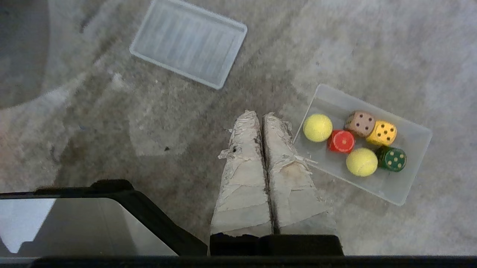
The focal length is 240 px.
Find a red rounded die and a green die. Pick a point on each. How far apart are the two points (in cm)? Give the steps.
Red rounded die: pixel (340, 142), depth ≈ 54.1 cm
Green die: pixel (391, 155), depth ≈ 52.9 cm
Offset across the image ≈ 11.6 cm
Depth offset = 54.1 - 52.9 = 1.2 cm
Straight-line distance = √(offset across the image² + depth offset²) = √(11.6² + 1.2²) = 11.7 cm
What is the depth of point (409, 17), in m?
0.608
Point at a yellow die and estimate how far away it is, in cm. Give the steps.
Location: (381, 137)
Edge pixels: (377, 144), (388, 122)
Apparent size = √((388 - 377)² + (144 - 122)²) = 25 px
Physical size ≈ 5.5 cm
Distance from the camera = focal length × physical size / apparent size = 240 × 5.5 / 25 = 52.8 cm
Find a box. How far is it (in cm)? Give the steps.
Location: (388, 184)
Edge pixels: (345, 180), (376, 107)
Apparent size = √((376 - 345)² + (180 - 107)²) = 79 px
Physical size ≈ 18.5 cm
Distance from the camera = focal length × physical size / apparent size = 240 × 18.5 / 79 = 56.2 cm
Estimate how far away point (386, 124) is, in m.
0.535
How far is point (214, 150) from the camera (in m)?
0.611
